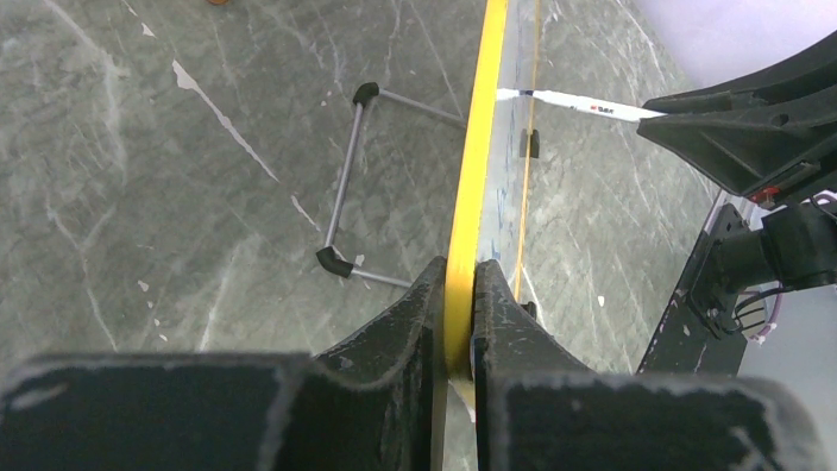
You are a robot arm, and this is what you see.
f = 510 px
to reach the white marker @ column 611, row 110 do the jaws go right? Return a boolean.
true
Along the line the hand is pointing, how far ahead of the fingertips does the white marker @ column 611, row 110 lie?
0.178 metres
